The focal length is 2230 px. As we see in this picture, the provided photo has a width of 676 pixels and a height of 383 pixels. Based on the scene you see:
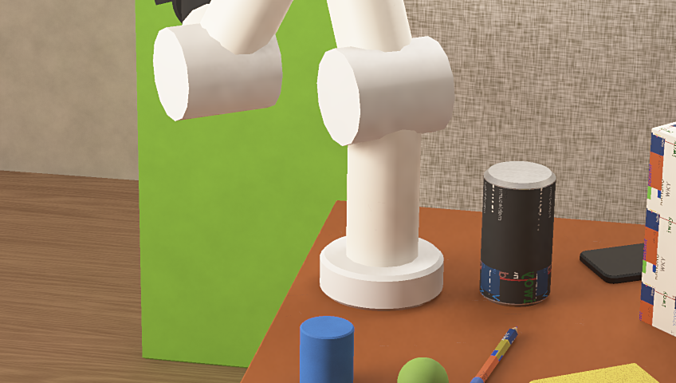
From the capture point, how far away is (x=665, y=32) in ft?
7.624

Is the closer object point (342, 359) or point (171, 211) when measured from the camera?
point (342, 359)

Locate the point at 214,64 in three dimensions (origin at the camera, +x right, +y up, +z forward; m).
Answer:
(-0.114, 0.118, 2.064)

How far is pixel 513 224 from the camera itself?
6.642ft

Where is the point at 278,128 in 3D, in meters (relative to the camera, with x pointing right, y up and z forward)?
(-0.094, 0.099, 3.519)

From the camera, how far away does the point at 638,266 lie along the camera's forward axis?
2.131 meters

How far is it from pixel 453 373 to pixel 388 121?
0.234 meters

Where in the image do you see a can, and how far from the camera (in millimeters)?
(516, 233), 2027 millimeters

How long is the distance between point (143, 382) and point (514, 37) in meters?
1.445

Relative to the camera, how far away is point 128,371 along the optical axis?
12.025 ft

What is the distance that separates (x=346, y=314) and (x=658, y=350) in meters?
0.285

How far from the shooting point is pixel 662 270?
1.994 metres

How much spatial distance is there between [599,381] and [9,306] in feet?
7.309

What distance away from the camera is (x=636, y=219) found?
7.880 ft

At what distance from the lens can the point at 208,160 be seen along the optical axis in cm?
356.0

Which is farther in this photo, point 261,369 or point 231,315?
point 231,315

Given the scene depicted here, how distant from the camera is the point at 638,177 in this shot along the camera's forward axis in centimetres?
238.5

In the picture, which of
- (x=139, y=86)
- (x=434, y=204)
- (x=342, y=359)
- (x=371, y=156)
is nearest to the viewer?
(x=342, y=359)
